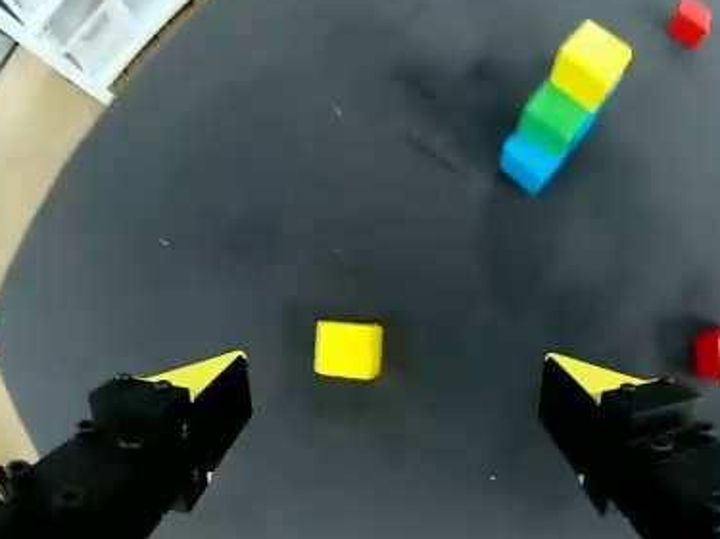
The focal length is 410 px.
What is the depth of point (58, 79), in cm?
143.7
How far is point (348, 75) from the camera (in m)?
0.30
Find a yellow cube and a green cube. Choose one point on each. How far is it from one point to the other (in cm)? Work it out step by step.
Yellow cube: pixel (346, 348), depth ≈ 21.4 cm
Green cube: pixel (552, 121), depth ≈ 20.1 cm
Difference in the image plane ≈ 16.6 cm
Depth difference = 21.4 − 20.1 = 1.3 cm
Total distance = √(difference in the image plane² + depth difference²) = √(16.6² + 1.3²) = 16.7 cm
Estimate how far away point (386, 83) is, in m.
0.29
